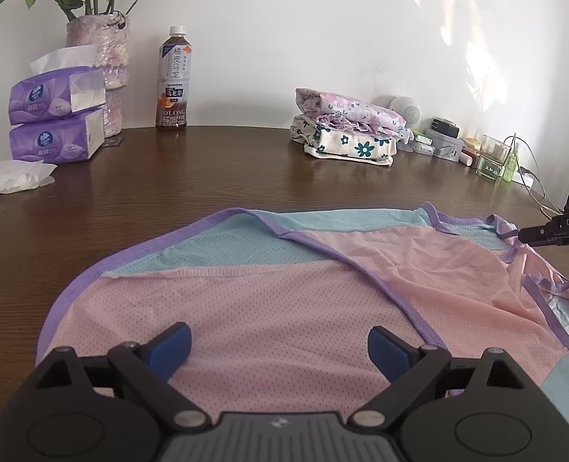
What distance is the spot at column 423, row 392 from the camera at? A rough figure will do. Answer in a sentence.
The spot at column 423, row 392 is at a depth of 0.07 m.

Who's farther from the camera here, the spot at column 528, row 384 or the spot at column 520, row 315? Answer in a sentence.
Given the spot at column 528, row 384 and the spot at column 520, row 315, the farther one from the lens is the spot at column 520, row 315.

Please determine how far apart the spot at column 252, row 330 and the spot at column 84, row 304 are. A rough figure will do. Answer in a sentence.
distance from the spot at column 252, row 330 to the spot at column 84, row 304 is roughly 0.11 m

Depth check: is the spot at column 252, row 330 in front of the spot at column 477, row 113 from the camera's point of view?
yes

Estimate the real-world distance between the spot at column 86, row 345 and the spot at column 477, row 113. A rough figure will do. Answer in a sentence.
The Euclidean distance from the spot at column 86, row 345 to the spot at column 477, row 113 measures 1.05 m.

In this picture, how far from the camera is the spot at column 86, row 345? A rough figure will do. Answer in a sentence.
Judging by eye, the spot at column 86, row 345 is 0.13 m from the camera.

